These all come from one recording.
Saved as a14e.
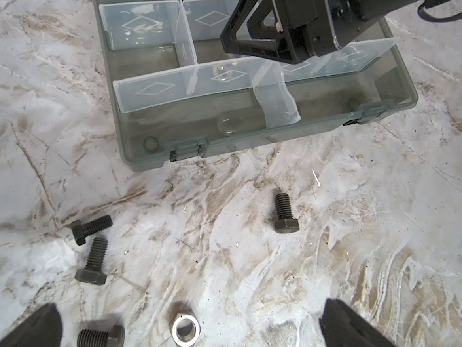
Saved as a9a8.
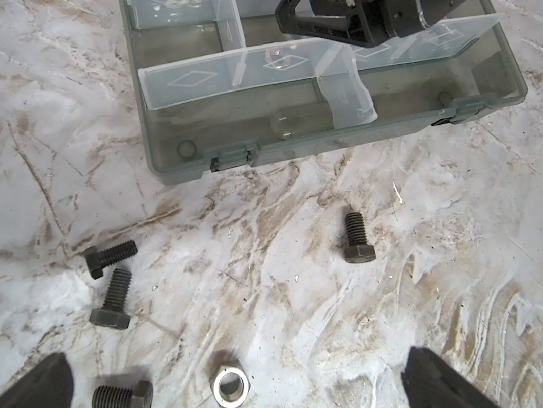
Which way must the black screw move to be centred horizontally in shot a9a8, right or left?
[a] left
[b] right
[b] right
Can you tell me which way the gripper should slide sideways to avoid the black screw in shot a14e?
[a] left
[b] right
[b] right
